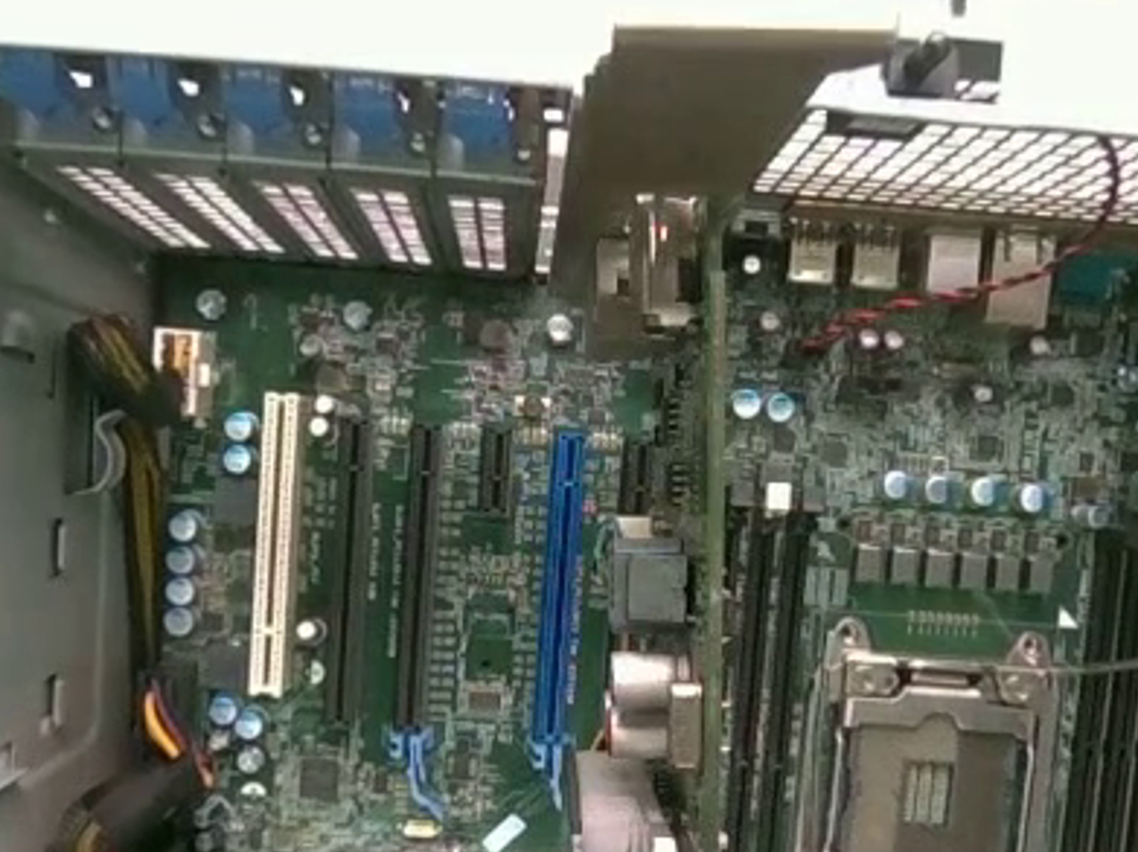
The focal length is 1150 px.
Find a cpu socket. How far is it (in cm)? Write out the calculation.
Position in the image: (924, 754)
Edge pixels: (798, 782), (1048, 801)
Size in the image = √((1048 - 798)² + (801 - 782)²) = 251 px
Physical size ≈ 7.7 cm
Distance = focal length × physical size / size in the image = 1150 × 7.7 / 251 = 35.3 cm
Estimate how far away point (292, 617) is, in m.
0.328
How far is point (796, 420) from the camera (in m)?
0.334
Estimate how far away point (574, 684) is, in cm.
33.6
